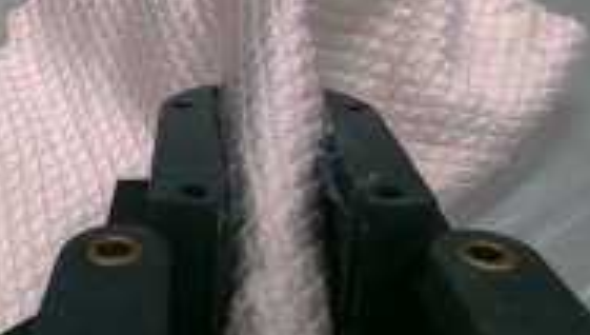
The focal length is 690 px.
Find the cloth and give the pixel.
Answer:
[279,1]

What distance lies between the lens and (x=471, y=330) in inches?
2.59

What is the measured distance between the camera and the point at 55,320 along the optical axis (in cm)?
6.1

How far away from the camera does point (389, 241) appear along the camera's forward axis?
0.080 meters

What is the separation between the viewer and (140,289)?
6.6cm

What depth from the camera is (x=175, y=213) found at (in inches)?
3.05

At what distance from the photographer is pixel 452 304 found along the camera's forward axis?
0.229ft

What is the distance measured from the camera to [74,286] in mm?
66

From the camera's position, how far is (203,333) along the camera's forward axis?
0.081 m
